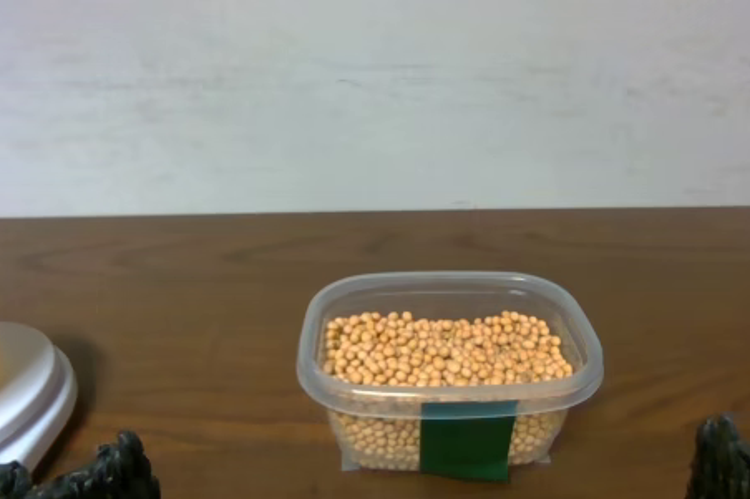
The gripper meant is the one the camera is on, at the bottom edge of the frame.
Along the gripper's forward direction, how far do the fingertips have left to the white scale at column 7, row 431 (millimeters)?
roughly 153 millimeters

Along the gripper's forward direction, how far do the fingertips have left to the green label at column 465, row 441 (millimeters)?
roughly 144 millimeters

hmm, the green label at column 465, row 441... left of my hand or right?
right

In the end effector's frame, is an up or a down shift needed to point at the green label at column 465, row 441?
down

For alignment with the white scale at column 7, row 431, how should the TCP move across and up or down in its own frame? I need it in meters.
left 0.214 meters, down 0.112 meters

